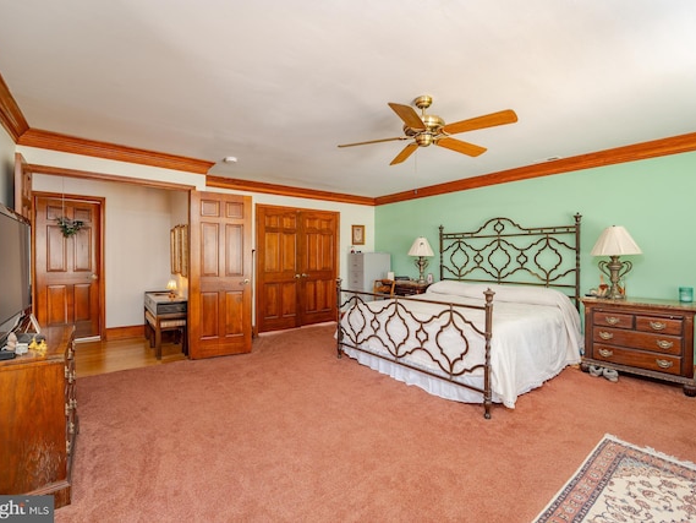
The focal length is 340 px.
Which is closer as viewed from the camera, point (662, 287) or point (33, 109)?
point (33, 109)

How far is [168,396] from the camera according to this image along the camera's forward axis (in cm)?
312

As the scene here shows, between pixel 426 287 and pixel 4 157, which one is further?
pixel 426 287

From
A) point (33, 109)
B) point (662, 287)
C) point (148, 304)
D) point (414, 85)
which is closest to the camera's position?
point (414, 85)

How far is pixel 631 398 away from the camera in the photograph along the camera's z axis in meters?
2.84

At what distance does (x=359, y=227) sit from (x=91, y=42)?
5189 millimetres

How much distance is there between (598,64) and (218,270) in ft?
13.7

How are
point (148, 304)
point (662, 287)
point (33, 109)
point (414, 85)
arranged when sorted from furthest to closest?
point (148, 304), point (662, 287), point (33, 109), point (414, 85)

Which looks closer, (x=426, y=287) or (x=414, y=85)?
(x=414, y=85)

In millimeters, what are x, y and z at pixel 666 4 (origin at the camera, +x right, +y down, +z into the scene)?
(1497, -1207, 1536)

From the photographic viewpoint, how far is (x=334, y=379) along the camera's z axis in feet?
11.4

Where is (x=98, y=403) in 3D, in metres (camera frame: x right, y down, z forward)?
(-2.12, 1.21, 2.98)

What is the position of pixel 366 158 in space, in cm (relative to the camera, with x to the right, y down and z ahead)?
(23, -123, 404)

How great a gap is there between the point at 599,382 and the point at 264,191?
5088 mm

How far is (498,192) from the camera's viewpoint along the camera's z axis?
4.77 metres

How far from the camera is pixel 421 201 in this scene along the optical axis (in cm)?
594

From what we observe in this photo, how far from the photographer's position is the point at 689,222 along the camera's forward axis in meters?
3.21

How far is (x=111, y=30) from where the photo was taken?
1817 millimetres

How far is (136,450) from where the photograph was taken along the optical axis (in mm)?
2263

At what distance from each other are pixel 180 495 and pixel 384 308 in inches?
93.8

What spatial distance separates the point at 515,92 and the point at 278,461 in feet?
9.69

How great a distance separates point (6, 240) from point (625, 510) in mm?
3479

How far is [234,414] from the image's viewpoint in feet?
8.97
